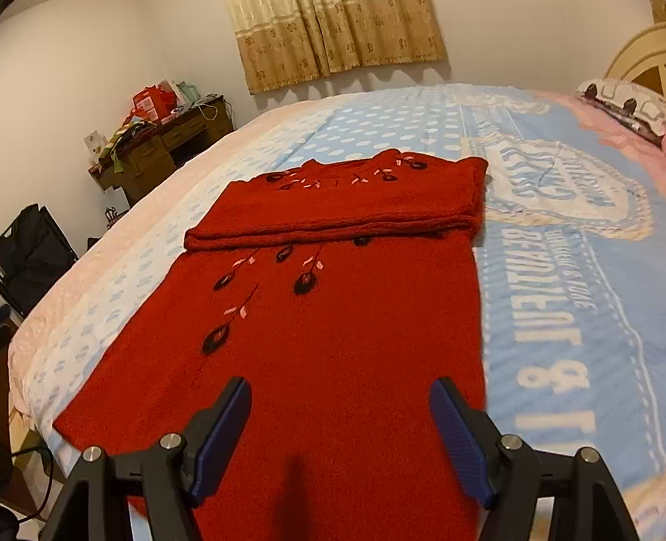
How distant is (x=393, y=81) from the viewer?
1874mm

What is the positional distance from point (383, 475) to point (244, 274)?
0.237 metres

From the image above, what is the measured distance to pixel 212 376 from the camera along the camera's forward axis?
7.66 inches

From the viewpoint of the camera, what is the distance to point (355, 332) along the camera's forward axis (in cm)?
19.8

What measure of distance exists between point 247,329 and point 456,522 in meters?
0.198

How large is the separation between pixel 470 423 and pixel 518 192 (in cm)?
34.9

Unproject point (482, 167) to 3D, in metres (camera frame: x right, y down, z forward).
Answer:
(0.193, -0.140, 0.339)

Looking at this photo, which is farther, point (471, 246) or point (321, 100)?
point (321, 100)

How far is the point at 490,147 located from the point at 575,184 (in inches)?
6.74

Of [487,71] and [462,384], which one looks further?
[487,71]

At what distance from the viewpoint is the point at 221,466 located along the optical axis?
0.234ft

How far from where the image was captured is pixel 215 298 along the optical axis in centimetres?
27.7

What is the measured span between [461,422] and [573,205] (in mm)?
350

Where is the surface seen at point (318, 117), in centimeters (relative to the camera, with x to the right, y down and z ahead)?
(-4.6, -48.6, 85.1)

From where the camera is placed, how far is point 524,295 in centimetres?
19.0

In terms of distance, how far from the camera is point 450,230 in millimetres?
266

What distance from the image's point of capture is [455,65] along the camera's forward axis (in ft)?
5.313

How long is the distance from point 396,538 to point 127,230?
0.772 m

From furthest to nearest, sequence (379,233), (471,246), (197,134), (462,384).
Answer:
1. (197,134)
2. (379,233)
3. (471,246)
4. (462,384)

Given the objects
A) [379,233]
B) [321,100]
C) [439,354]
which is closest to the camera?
[439,354]

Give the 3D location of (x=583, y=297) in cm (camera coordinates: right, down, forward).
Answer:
(19.4, 1.4, 16.8)

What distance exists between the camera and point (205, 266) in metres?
0.338

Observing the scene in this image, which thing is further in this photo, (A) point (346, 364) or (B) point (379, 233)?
(B) point (379, 233)
